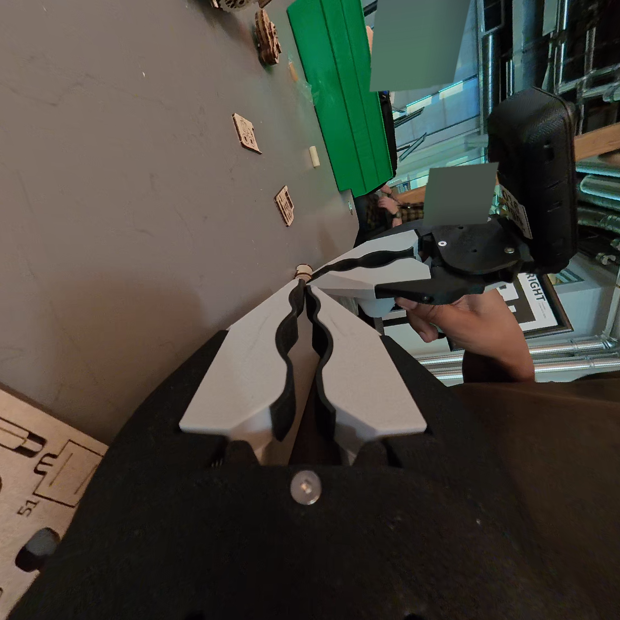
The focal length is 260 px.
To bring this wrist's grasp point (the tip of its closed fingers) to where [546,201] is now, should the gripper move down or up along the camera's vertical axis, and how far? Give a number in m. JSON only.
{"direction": "up", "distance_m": 0.048}

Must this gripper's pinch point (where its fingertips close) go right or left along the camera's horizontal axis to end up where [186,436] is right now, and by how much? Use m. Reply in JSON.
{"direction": "left", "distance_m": 0.030}

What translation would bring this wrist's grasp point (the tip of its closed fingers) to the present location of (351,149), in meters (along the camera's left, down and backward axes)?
(-0.074, -0.270, -0.308)

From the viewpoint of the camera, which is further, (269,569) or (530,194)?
(530,194)

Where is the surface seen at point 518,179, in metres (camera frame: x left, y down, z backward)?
(-0.117, -0.074, -0.146)

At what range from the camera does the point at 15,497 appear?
2.48 inches

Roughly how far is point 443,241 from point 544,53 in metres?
5.78

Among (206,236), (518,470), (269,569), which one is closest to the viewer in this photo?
(269,569)

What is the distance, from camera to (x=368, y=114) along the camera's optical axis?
0.42 metres

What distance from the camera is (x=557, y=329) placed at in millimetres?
731

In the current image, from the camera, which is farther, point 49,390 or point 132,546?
point 49,390

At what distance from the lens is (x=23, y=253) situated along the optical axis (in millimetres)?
74

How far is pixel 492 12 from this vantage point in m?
4.32

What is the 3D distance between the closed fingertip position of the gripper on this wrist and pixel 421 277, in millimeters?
91

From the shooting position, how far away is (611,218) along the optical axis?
2.44 metres

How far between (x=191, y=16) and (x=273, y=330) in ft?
0.71

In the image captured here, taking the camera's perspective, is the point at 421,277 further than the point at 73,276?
Yes

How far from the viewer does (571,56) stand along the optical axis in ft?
10.00

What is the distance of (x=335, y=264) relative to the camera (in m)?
0.23

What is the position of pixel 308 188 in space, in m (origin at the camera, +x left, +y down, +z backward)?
(0.002, -0.156, -0.333)

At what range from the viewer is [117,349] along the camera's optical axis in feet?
0.30

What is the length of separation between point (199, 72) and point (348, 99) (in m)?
0.34

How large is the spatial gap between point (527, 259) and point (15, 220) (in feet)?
0.82

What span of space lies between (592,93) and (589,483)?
424.7 cm

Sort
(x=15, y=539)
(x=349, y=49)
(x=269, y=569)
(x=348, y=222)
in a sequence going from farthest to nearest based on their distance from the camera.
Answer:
1. (x=348, y=222)
2. (x=349, y=49)
3. (x=15, y=539)
4. (x=269, y=569)

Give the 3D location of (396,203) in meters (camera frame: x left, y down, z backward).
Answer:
(-0.666, -0.818, -2.007)

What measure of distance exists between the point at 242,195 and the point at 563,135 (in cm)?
18.1
